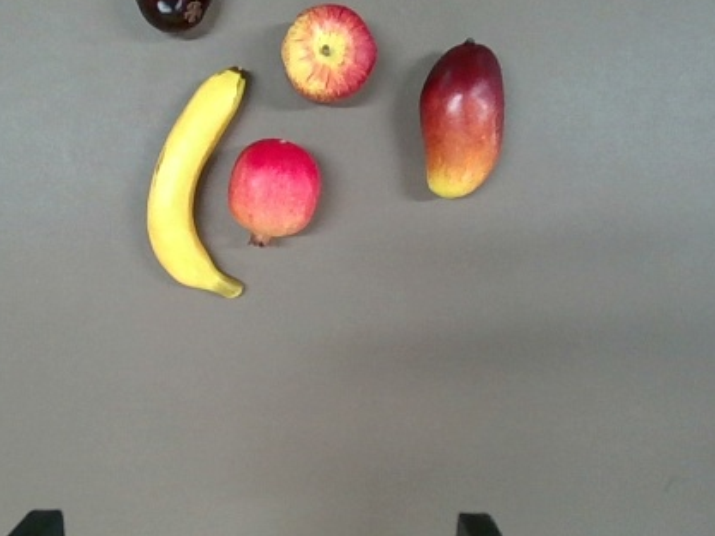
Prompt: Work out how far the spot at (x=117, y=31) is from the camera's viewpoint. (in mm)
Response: Close to 549 mm.

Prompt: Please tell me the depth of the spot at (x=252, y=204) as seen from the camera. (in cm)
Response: Looks like 51.7 cm.

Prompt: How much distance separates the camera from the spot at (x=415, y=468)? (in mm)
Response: About 628 mm.

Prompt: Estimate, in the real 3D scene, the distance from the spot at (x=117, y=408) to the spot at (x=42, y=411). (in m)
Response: I get 0.070 m.

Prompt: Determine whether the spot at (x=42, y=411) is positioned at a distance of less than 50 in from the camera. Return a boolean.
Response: true

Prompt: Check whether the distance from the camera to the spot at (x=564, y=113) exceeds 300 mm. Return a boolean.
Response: true

